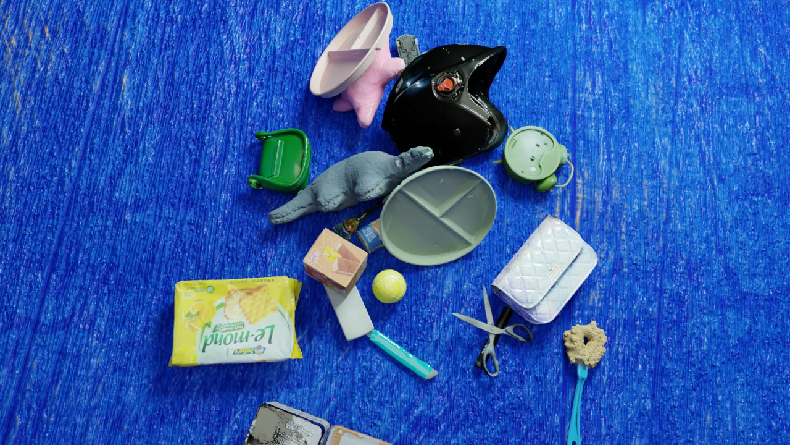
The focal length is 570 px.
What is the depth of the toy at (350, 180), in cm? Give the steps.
Edges: (269, 213), (430, 160)
True size parallel to the image plane ≈ 32.8 cm
Size in the image = √((430 − 269)² + (213 − 160)²) = 169 px
Depth = focal length × true size / size in the image = 570 × 32.8 / 169 = 110.6 cm
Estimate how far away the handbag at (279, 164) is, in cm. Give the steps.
Edges: (285, 128), (285, 193)
True size parallel to the image plane ≈ 13.0 cm
Size in the image = 193 − 128 = 65 px
Depth = focal length × true size / size in the image = 570 × 13.0 / 65 = 114.0 cm
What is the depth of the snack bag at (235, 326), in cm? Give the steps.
Edges: (174, 323), (294, 318)
True size parallel to the image plane ≈ 22.7 cm
Size in the image = √((294 − 174)² + (323 − 318)²) = 120 px
Depth = focal length × true size / size in the image = 570 × 22.7 / 120 = 107.8 cm
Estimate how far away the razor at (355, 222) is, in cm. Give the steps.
Edges: (332, 229), (387, 197)
True size parallel to the image plane ≈ 12.9 cm
Size in the image = √((387 − 332)² + (229 − 197)²) = 64 px
Depth = focal length × true size / size in the image = 570 × 12.9 / 64 = 114.9 cm
